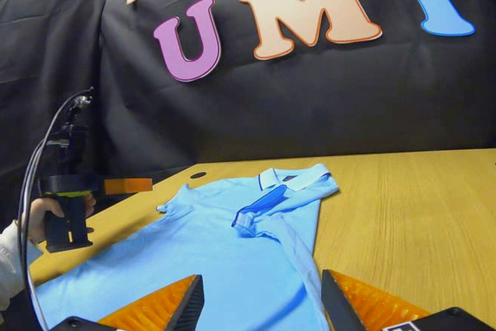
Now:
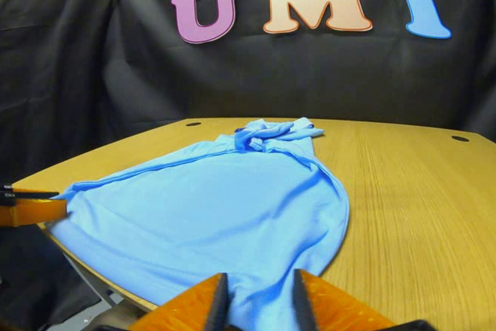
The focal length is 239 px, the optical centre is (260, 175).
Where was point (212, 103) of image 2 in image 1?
[218, 147]
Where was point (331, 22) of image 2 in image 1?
[331, 34]
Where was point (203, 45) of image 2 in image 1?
[195, 82]
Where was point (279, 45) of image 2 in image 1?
[277, 72]
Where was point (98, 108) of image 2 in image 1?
[105, 160]
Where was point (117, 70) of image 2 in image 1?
[118, 117]
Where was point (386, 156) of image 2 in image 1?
[415, 234]
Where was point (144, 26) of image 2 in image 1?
[133, 66]
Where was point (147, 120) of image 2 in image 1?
[157, 169]
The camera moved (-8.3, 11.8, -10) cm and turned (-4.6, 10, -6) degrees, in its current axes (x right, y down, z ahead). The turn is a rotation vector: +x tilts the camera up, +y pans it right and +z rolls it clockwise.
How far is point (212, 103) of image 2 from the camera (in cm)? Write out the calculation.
Match in image 1: (218, 147)
Lens distortion: too large to triangulate
Depth by eye ≈ 87.6 cm
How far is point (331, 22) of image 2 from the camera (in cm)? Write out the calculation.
Match in image 1: (331, 34)
Lens distortion: too large to triangulate
Depth by eye ≈ 60.6 cm
